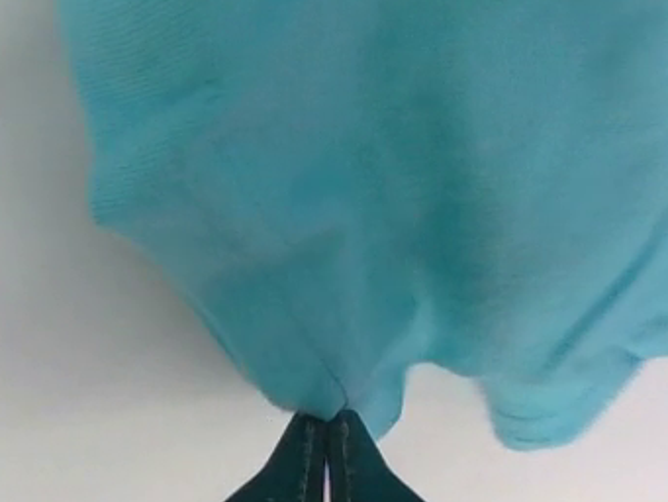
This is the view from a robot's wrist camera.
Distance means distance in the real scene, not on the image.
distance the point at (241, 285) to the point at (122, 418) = 45 millimeters
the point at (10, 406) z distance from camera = 140 millimeters
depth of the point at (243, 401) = 162 millimeters
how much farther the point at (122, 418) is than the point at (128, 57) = 41 millimeters
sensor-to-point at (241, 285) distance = 135 millimeters
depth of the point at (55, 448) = 149 millimeters
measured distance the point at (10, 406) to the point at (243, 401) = 50 millimeters
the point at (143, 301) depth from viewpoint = 138 millimeters
